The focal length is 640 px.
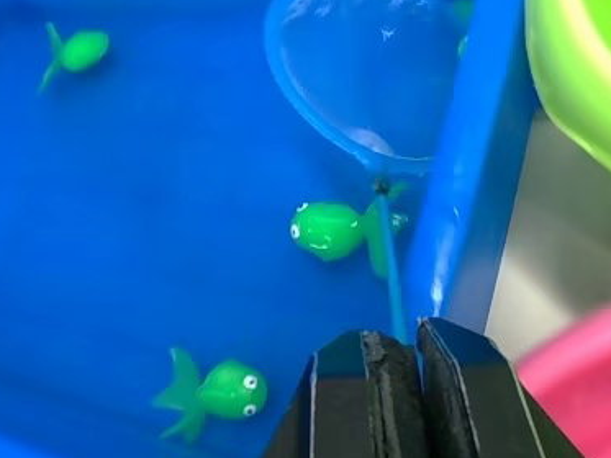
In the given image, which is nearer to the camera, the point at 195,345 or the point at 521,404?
the point at 521,404

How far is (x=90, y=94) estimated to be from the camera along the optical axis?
0.916 feet

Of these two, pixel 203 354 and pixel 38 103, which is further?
pixel 38 103

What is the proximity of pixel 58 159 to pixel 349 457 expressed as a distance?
24.6cm

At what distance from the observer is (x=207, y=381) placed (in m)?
0.193

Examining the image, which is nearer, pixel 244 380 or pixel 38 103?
pixel 244 380

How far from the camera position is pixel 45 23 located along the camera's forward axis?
1.010 ft

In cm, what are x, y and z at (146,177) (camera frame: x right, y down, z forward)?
(-5.9, -1.9, 24.8)

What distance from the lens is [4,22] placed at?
318 millimetres

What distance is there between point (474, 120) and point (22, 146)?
225 mm

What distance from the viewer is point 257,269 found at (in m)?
0.209

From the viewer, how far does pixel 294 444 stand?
6.5 centimetres

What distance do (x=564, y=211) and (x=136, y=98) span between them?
6.71 inches

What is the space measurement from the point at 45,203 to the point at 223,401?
13.3cm

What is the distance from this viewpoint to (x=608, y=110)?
11.0 centimetres

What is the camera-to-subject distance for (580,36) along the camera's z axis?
114 millimetres

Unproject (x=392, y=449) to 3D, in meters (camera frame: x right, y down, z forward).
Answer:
(0.009, 0.023, 0.065)

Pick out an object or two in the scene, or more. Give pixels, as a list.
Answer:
- small blue net (372, 62)
